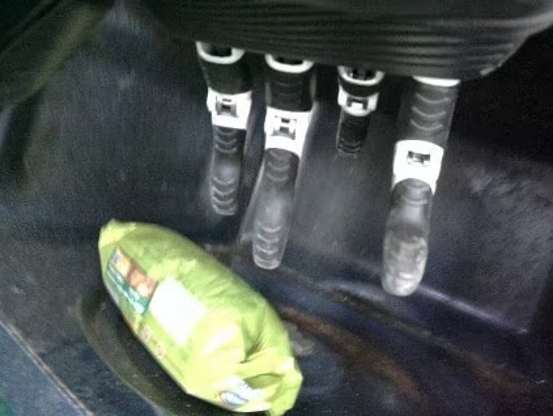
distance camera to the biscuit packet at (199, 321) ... 0.20 m
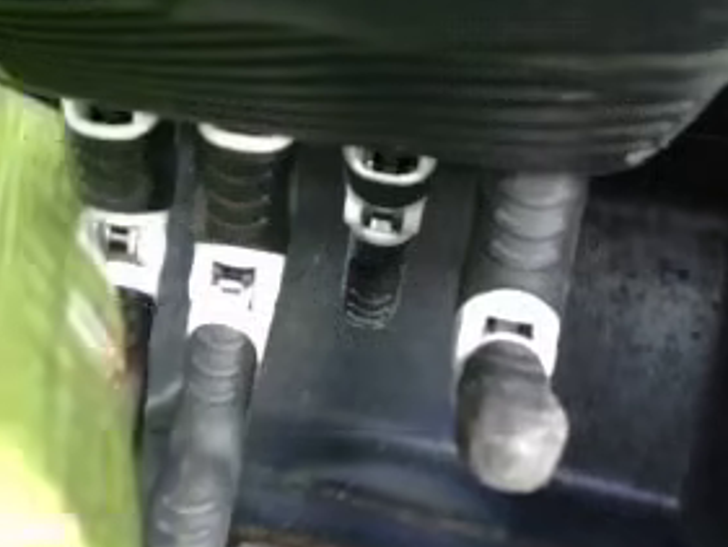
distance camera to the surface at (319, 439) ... 0.46 m
